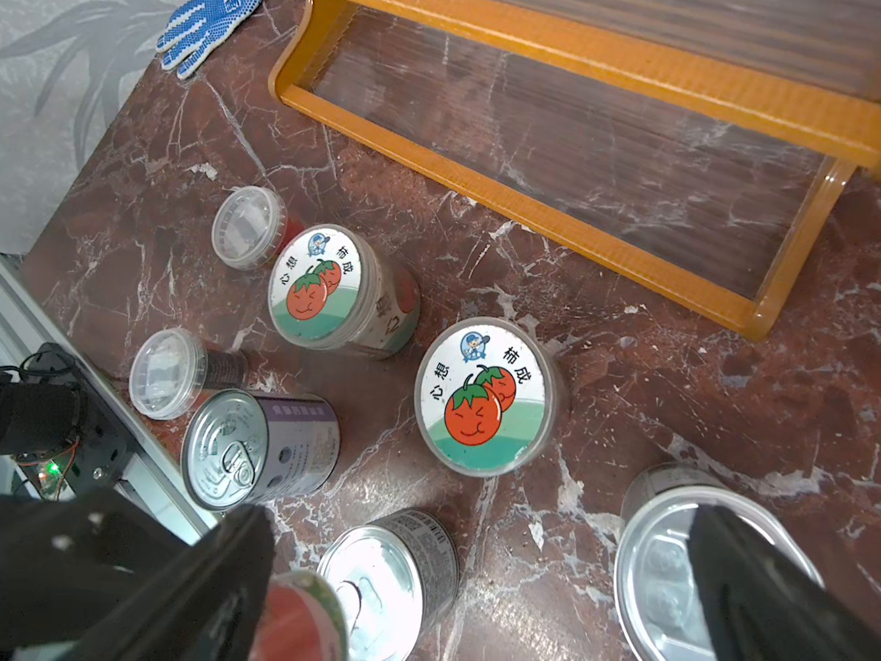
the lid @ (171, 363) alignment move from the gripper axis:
26 cm left and 14 cm down
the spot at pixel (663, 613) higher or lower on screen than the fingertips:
lower
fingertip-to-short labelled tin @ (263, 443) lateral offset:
15 cm left
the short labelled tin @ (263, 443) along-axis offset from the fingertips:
15 cm
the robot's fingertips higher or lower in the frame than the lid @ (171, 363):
lower
